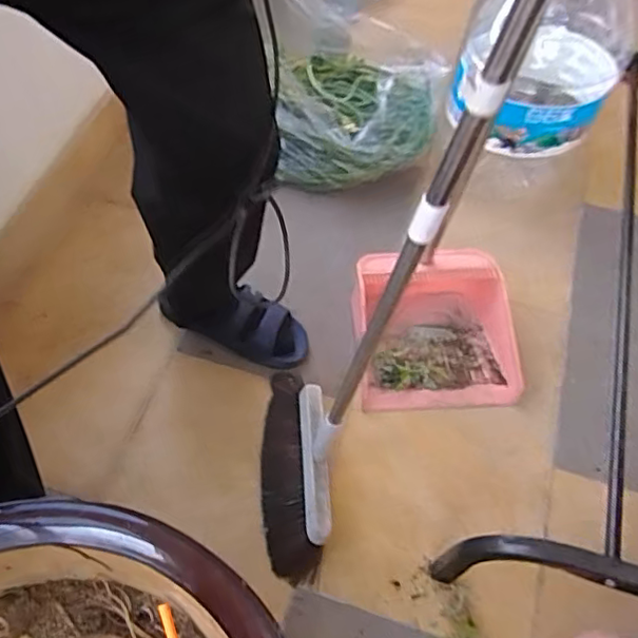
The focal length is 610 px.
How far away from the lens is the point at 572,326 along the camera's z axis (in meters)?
1.146

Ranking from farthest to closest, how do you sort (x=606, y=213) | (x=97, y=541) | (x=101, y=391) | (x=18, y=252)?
(x=606, y=213)
(x=18, y=252)
(x=101, y=391)
(x=97, y=541)

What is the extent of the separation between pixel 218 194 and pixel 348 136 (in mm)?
641

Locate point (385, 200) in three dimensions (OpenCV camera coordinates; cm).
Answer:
(11.3, -21.9, 131.3)

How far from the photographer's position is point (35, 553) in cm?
49.8

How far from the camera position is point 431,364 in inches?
39.76

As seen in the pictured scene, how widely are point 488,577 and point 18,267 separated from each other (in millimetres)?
905

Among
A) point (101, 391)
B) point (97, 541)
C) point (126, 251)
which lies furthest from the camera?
point (126, 251)

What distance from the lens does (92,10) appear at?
49.5 cm

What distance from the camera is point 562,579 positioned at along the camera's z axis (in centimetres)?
83.5

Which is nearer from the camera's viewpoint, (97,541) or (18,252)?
(97,541)

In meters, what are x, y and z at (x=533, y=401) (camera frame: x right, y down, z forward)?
(0.311, 0.135, 1.003)

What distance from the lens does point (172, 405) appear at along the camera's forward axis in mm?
931

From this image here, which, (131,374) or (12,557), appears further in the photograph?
(131,374)

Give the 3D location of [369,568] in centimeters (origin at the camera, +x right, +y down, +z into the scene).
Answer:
(6.5, 33.5, 79.8)

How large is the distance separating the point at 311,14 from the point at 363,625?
1.082 m

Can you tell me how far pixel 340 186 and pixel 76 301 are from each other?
548 mm

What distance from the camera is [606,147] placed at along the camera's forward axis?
1.365 meters

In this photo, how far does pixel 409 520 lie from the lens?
0.856 m

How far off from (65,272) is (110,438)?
37.7 centimetres

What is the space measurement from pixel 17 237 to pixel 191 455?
1.814ft

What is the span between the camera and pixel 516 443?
0.959 metres
